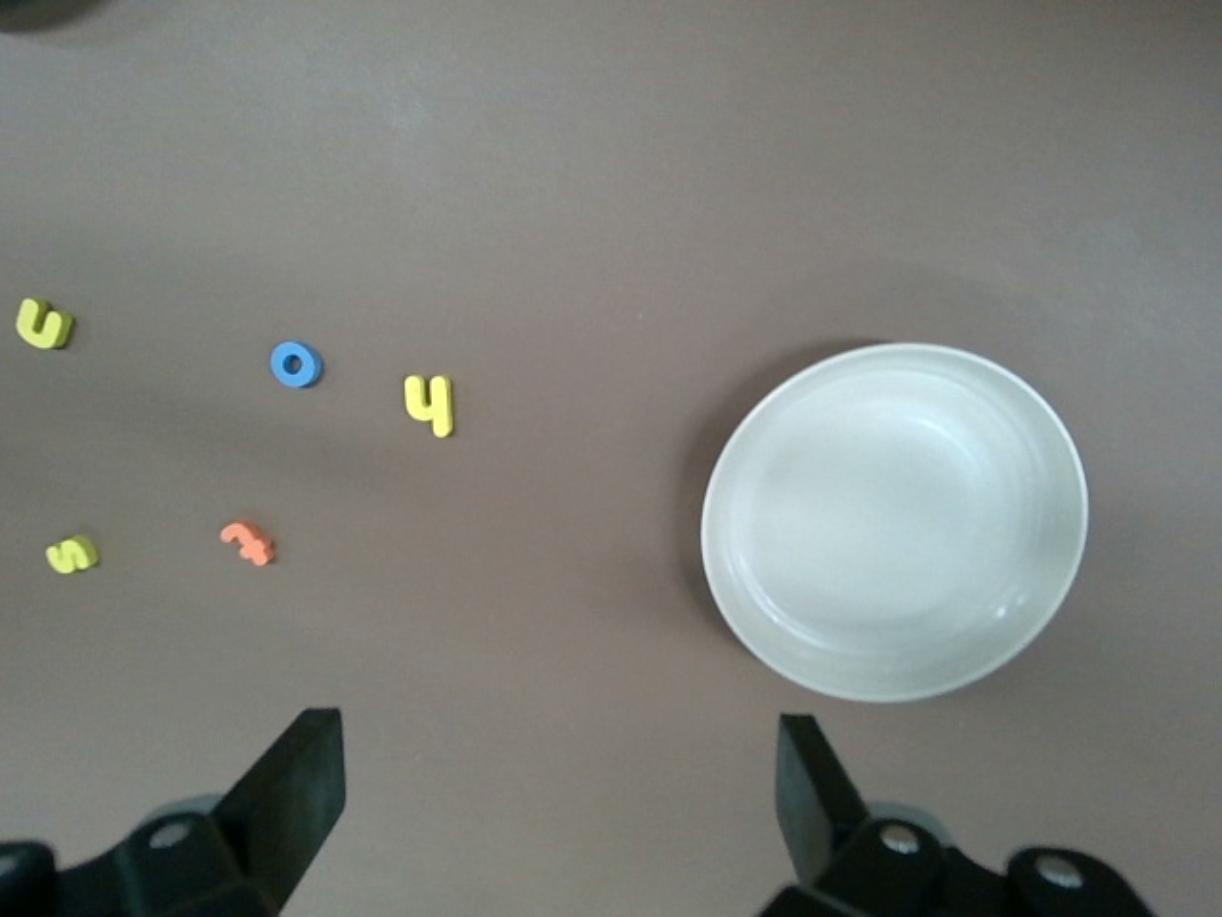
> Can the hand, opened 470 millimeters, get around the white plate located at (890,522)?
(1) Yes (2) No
(1)
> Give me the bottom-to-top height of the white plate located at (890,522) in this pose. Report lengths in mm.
23 millimeters
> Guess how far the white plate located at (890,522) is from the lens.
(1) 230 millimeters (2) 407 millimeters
(2)
